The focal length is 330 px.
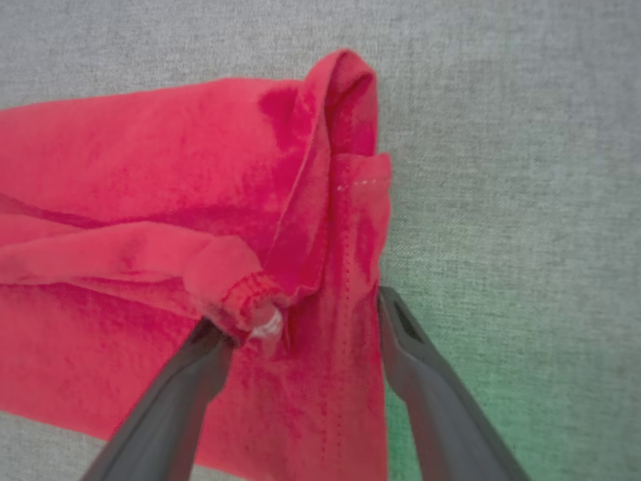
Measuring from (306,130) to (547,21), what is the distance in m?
0.093

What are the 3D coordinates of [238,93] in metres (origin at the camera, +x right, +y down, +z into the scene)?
(-0.029, -0.051, 0.112)

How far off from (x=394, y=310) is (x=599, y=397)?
6.7 cm

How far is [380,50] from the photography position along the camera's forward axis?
0.397ft

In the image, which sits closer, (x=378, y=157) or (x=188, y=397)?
(x=188, y=397)

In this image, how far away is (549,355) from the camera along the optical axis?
0.334 feet

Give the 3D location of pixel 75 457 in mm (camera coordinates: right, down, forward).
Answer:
(-95, 84, 119)

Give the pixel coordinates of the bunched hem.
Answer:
(246,294)

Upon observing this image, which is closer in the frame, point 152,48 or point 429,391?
point 429,391

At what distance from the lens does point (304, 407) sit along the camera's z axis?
0.104 meters

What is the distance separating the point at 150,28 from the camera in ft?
0.445

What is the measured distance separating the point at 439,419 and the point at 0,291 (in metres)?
0.162

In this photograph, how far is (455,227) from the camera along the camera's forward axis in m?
0.110

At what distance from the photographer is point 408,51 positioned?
120mm

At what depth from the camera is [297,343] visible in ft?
0.347

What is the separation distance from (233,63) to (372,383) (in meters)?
0.126

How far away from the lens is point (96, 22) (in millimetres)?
140
